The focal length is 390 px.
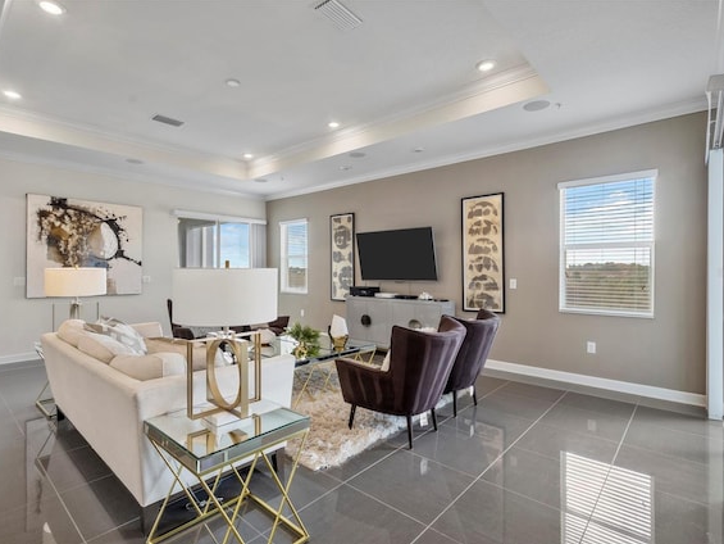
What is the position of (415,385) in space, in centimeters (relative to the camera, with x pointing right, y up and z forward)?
(38, -80, 276)

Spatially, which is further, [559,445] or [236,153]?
[236,153]

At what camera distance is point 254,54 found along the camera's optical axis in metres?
3.22

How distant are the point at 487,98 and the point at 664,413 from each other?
330 centimetres

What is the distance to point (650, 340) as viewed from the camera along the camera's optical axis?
394cm

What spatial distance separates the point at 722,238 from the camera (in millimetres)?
3423

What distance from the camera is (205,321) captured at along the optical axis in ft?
5.47

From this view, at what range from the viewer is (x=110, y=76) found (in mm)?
3530

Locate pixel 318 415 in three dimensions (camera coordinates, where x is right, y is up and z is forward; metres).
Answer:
(-0.37, -1.21, 3.30)

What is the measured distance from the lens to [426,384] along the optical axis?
2.82 metres

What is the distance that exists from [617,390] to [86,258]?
6.90 metres

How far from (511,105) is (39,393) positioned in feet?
18.1

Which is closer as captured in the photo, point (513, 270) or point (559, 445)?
point (559, 445)

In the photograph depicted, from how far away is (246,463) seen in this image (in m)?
2.43

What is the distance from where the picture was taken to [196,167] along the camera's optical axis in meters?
5.93

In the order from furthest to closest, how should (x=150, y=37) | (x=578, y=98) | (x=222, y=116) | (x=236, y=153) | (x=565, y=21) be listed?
(x=236, y=153) → (x=222, y=116) → (x=578, y=98) → (x=150, y=37) → (x=565, y=21)

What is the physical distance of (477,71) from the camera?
3541mm

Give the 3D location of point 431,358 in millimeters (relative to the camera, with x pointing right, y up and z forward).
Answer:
(480, -601, 2732)

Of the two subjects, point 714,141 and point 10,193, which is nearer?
point 714,141

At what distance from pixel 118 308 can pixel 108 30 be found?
4.24 meters

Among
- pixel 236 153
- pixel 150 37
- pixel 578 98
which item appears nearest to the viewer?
pixel 150 37

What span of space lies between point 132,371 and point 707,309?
4.50 meters

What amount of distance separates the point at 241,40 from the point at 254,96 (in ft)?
3.24
